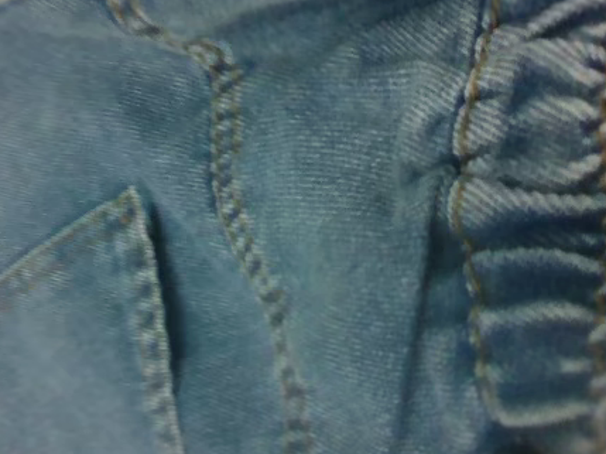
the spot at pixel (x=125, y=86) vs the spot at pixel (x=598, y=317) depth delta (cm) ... 7.0
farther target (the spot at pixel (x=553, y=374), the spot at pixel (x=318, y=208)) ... spot at pixel (x=318, y=208)
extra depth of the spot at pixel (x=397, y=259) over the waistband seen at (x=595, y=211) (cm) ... 2.2
